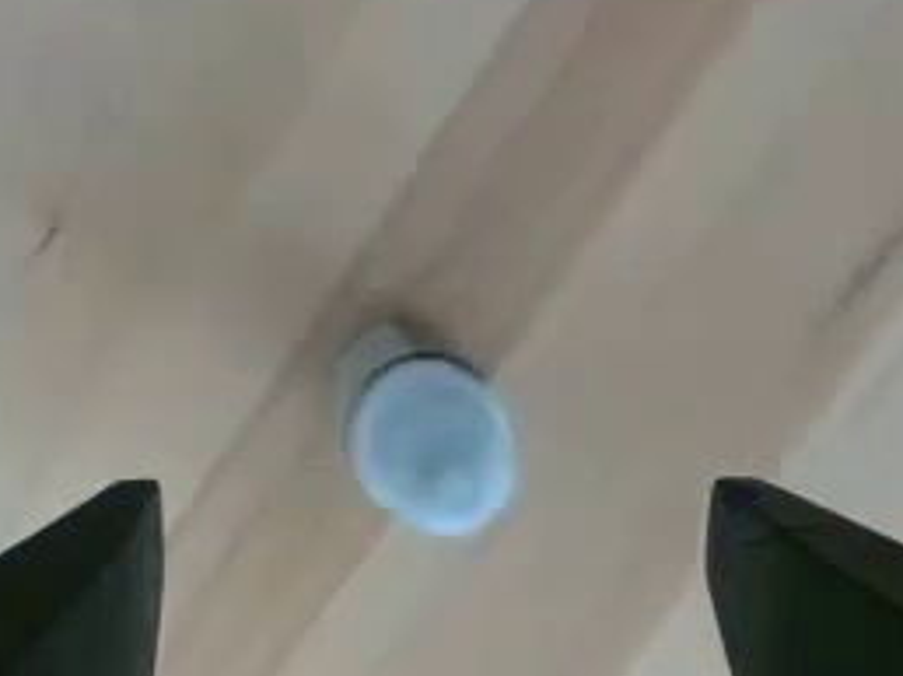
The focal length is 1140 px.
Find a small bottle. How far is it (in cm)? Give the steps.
Position in the image: (425, 418)
Endpoints: (364, 491), (478, 377)
Apparent span = sqrt((478 - 364)**2 + (491 - 377)**2) = 161 px
True span ~ 1.8 cm
Distance from the camera = focal length * true span / apparent span = 1140 * 1.8 / 161 = 12.7 cm
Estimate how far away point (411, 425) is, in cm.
12.7
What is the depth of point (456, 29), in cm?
15.0
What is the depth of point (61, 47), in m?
0.146
